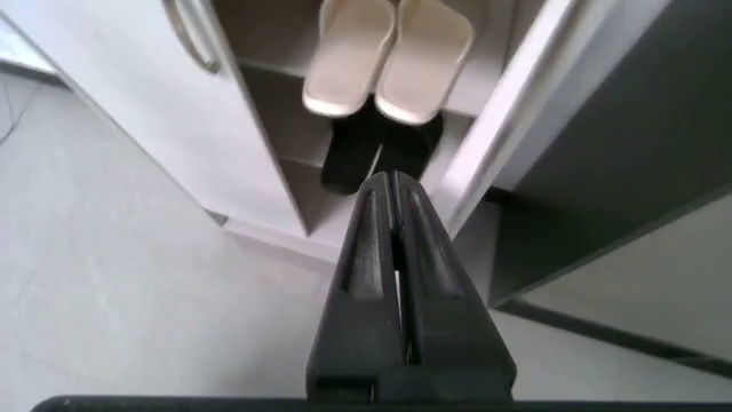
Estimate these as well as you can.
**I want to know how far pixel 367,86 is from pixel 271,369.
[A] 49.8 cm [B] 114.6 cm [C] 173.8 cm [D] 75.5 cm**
D

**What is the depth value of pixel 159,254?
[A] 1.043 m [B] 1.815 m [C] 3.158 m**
A

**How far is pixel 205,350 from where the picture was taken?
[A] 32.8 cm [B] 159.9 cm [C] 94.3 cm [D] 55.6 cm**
C

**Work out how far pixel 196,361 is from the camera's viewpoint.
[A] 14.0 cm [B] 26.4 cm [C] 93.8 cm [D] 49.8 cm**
C

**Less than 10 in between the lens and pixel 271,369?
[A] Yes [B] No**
B

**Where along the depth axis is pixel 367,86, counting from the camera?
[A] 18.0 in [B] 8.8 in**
A

